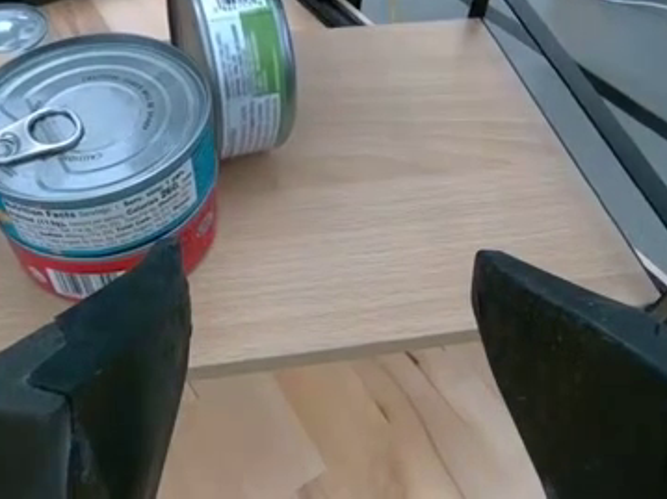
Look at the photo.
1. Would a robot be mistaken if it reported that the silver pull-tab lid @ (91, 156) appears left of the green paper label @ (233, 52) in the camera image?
no
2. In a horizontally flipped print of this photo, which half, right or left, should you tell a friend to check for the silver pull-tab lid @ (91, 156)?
right
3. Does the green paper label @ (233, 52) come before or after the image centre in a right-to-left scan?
after
